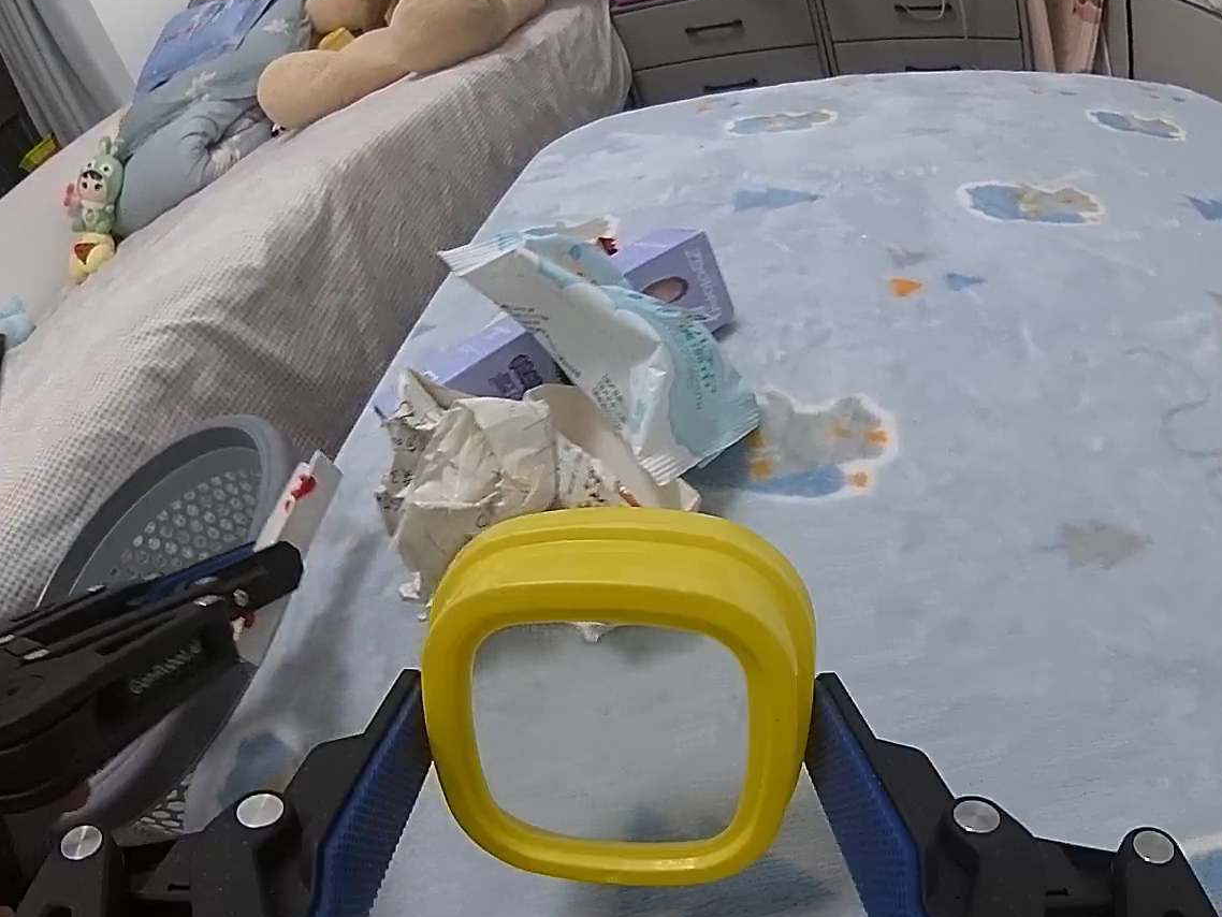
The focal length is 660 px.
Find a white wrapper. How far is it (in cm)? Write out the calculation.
Pixel: (620, 354)
Endpoints: (517, 235), (727, 449)
Span in the image = √((727 − 517)² + (449 − 235)²) = 300 px
Real span ≈ 9.6 cm
Distance from the camera = focal length × real span / span in the image = 660 × 9.6 / 300 = 21.1 cm
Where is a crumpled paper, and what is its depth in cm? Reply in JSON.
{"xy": [480, 472], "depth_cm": 18.8}
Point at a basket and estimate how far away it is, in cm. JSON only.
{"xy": [190, 494], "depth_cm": 39.2}
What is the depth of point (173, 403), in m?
0.46
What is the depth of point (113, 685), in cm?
11.0
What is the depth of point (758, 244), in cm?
32.4
